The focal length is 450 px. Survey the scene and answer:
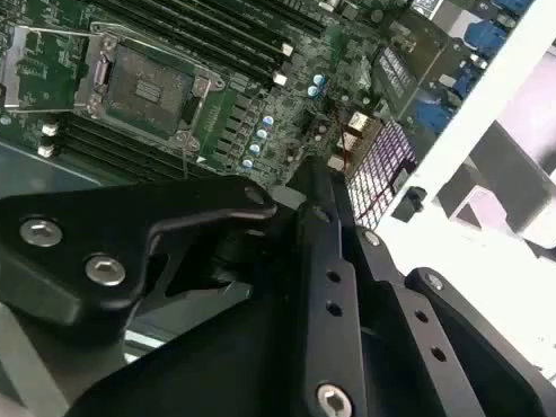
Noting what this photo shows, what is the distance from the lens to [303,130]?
1.131 ft

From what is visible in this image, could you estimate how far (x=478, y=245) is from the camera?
42.6cm

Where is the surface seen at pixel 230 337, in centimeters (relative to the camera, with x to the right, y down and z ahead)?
(-0.8, 2.2, 7.7)

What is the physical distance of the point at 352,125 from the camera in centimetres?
33.2

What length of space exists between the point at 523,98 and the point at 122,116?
1.035 feet

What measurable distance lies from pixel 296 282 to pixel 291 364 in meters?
0.02

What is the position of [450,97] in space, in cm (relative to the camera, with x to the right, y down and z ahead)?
(8.4, -5.4, 21.5)

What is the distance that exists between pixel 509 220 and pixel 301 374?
23.1 cm

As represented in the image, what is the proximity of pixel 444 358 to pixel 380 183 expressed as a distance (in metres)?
0.19

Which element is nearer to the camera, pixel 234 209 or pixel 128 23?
pixel 234 209

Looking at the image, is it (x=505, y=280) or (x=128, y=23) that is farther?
(x=505, y=280)

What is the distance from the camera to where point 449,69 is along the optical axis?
0.21 m

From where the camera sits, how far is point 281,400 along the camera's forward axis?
0.214ft

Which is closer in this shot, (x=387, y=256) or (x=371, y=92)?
(x=387, y=256)

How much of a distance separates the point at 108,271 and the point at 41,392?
19 mm

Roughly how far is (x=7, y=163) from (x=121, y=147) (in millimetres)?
87

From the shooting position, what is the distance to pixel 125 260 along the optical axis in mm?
75

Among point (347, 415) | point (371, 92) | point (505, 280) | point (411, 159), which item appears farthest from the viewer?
point (505, 280)

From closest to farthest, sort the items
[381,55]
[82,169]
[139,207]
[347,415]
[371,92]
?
[347,415] → [139,207] → [381,55] → [371,92] → [82,169]

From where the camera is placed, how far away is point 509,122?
0.35 meters

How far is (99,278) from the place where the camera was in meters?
0.07

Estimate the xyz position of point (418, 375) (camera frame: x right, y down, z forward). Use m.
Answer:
(0.025, 0.029, 0.078)

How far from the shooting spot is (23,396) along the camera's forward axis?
0.229 ft
